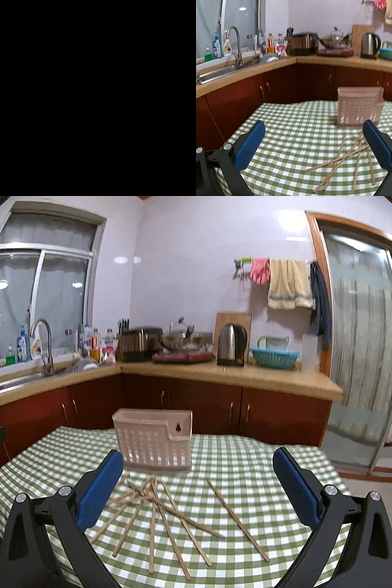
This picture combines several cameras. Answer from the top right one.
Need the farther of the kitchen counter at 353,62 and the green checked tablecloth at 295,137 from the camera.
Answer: the kitchen counter
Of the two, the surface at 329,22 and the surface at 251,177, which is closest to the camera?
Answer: the surface at 251,177
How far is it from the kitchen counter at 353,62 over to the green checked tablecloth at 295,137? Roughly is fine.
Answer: roughly 0.62 metres
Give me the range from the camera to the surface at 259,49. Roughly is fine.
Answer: roughly 1.19 metres
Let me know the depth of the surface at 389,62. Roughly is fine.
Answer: roughly 0.67 metres
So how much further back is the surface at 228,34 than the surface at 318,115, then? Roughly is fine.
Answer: roughly 0.23 metres
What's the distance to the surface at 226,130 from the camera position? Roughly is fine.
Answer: roughly 0.62 metres
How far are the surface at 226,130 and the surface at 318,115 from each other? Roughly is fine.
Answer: roughly 0.55 metres
